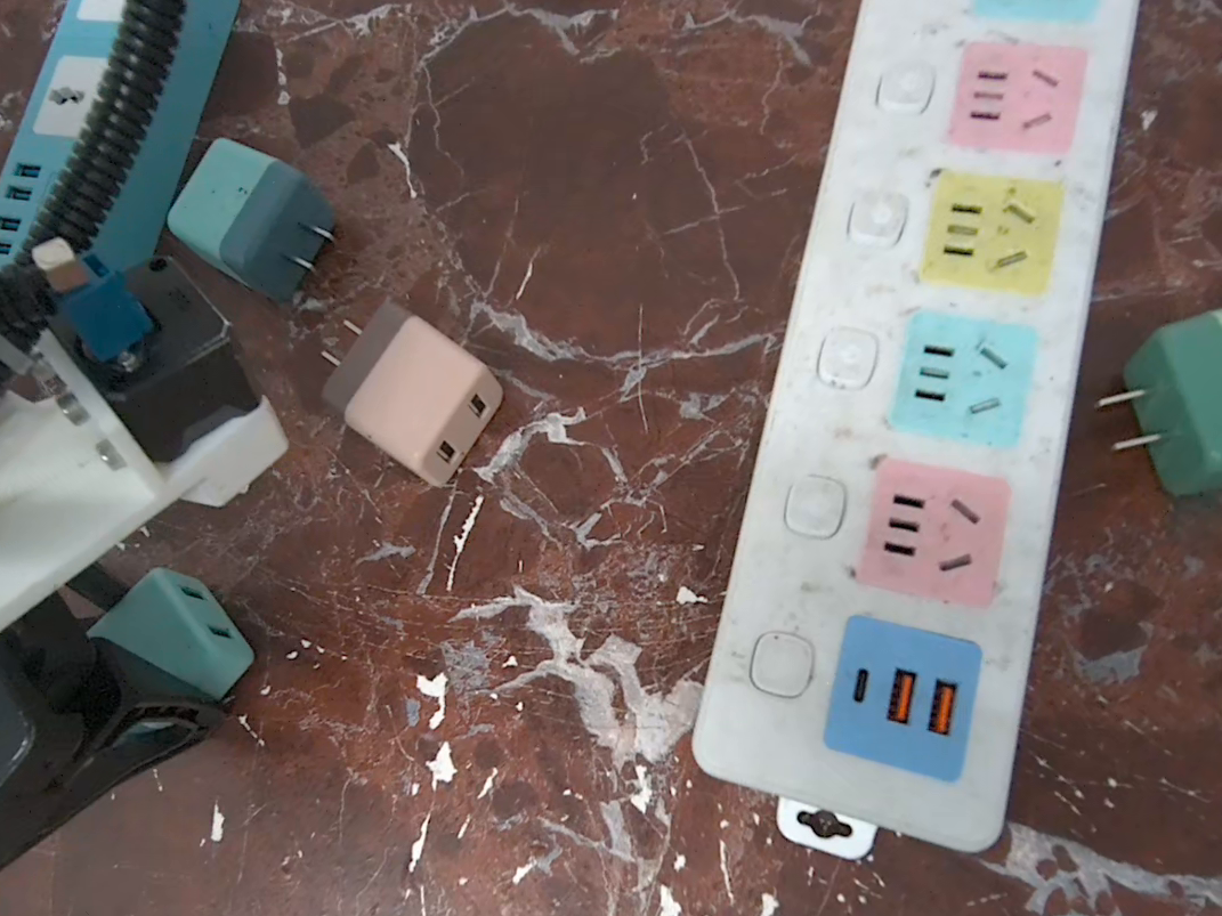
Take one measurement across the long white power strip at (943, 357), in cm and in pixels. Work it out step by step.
Physical size ≈ 7.8 cm
Endpoints: (786, 332), (1075, 379)
Apparent size = √((1075 - 786)² + (379 - 332)²) = 293 px
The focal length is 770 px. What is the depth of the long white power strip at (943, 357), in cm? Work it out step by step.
Distance = focal length · physical size / apparent size = 770 · 7.8 / 293 = 20.5 cm
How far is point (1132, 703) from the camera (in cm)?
21.6
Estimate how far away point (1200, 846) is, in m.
0.206
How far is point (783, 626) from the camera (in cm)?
21.0
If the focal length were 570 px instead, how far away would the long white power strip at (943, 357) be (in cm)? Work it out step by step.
Distance = focal length · physical size / apparent size = 570 · 7.8 / 293 = 15.2 cm
